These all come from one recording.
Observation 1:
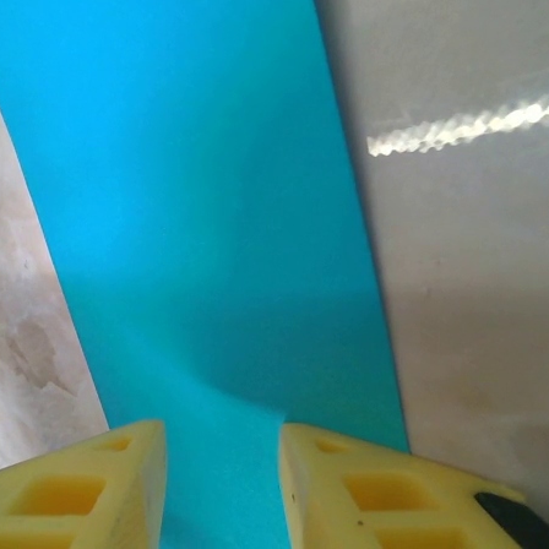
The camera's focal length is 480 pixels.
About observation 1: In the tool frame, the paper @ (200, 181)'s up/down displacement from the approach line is 0.05 metres up.
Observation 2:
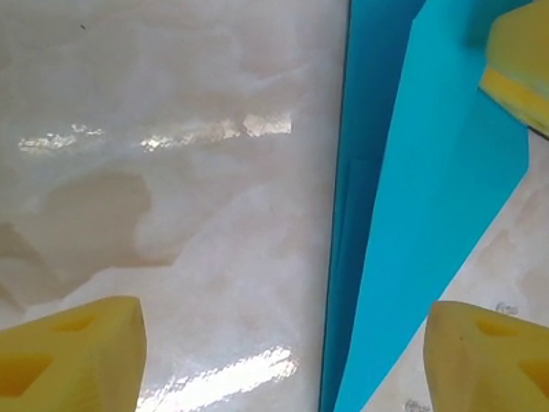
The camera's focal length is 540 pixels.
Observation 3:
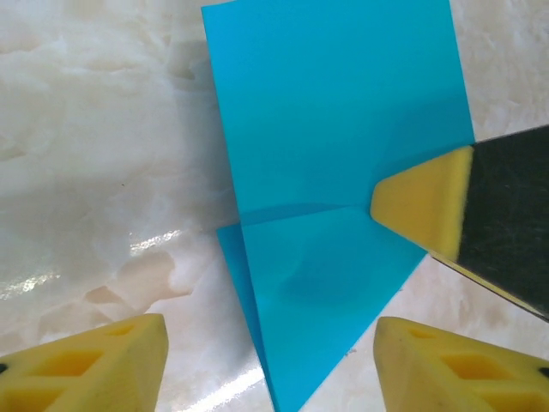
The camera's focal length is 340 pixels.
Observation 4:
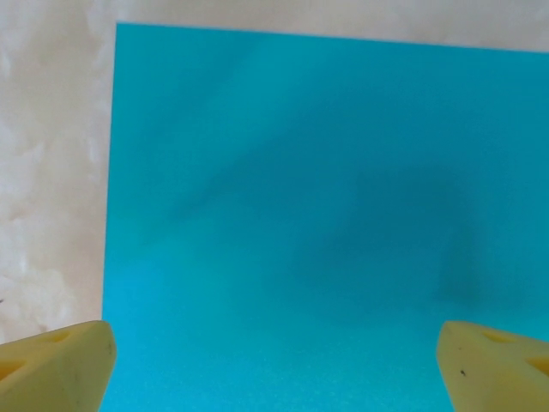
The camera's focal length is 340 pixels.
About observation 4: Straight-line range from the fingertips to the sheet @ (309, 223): 0.04 metres.
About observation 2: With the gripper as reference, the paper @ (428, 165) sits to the right.
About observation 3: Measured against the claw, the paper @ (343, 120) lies right.
